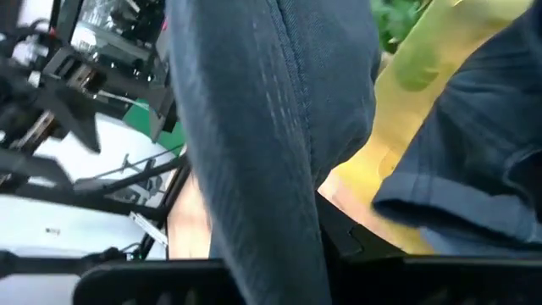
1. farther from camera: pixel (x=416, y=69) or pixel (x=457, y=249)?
pixel (x=416, y=69)
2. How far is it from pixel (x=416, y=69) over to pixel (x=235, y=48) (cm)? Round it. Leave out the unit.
25
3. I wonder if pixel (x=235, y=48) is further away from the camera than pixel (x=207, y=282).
yep
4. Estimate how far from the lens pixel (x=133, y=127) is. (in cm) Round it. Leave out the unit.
382
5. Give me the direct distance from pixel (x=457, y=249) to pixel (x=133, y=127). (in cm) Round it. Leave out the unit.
423
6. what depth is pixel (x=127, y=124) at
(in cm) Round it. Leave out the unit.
378
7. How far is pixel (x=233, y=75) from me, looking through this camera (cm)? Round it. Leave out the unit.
6
